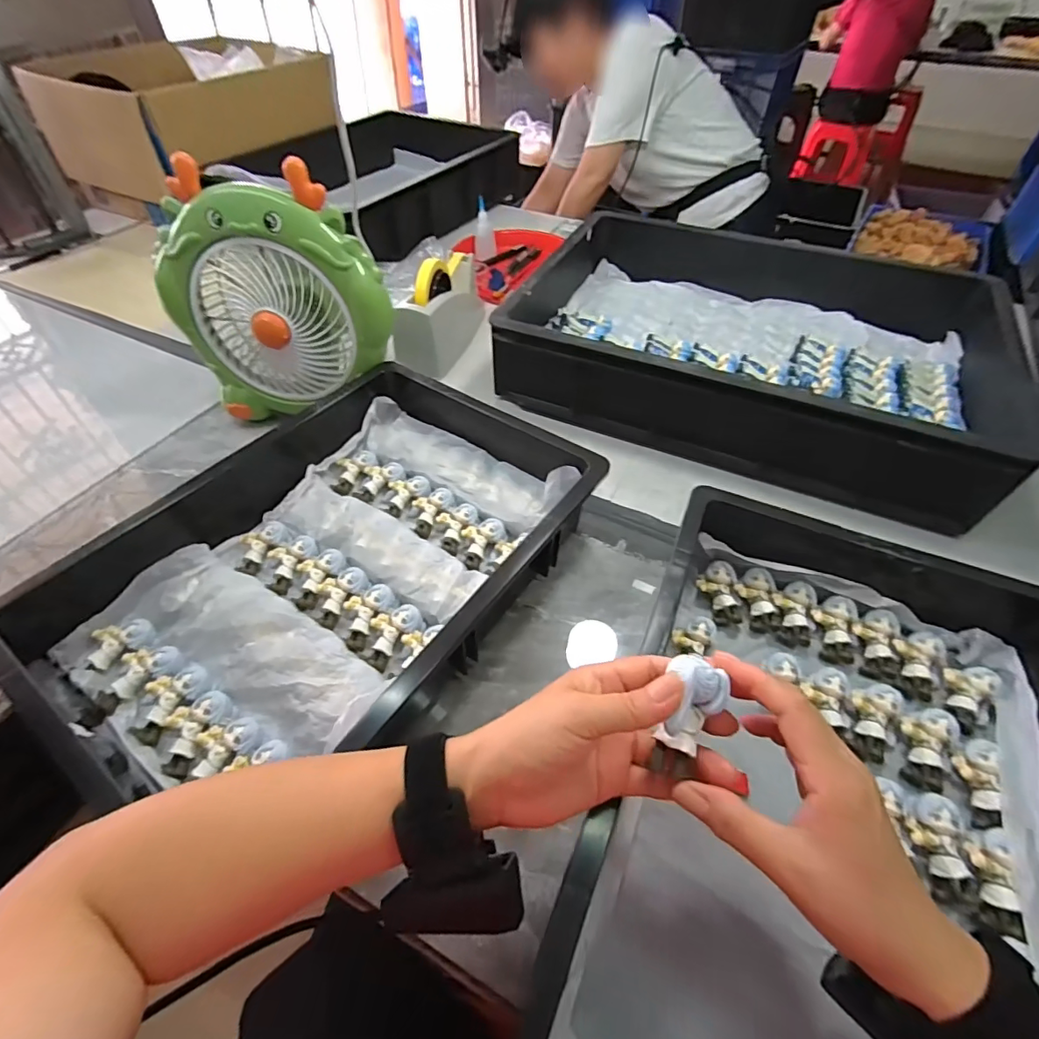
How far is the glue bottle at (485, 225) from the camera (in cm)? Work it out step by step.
Endpoints: (480, 195), (480, 262)
Real span: about 12.4 cm
Span in pixels = 262 - 195 = 67 px
Focal length: about 500 px
Distance from the camera = focal length * real span / span in pixels = 500 * 12.4 / 67 = 92.5 cm
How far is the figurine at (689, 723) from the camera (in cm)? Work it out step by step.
Endpoints: (702, 656), (679, 777)
Real span: about 6.5 cm
Span in pixels = sqrt((702 - 679)^2 + (777 - 656)^2) = 123 px
Distance from the camera = focal length * real span / span in pixels = 500 * 6.5 / 123 = 26.4 cm
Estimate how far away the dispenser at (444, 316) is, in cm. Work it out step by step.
Endpoints: (471, 255), (409, 368)
Real span: about 19.0 cm
Span in pixels = sqrt((471 - 409)^2 + (368 - 255)^2) = 129 px
Distance from the camera = focal length * real span / span in pixels = 500 * 19.0 / 129 = 73.6 cm
